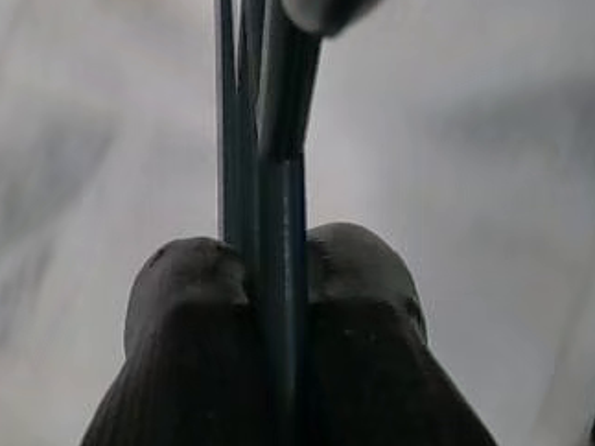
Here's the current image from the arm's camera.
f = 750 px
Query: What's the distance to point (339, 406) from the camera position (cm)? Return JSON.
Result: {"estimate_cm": 6.5}
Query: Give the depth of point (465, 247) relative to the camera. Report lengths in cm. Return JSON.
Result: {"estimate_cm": 71.4}
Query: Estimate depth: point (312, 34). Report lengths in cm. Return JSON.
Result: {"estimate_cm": 6.7}
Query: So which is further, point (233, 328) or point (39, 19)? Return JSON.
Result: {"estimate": "point (39, 19)"}
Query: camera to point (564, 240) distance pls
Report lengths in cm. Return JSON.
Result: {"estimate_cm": 72.0}
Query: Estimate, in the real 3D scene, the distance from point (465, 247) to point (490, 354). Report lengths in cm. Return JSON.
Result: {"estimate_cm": 9.9}
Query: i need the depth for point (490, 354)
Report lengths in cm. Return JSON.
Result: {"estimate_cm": 69.8}
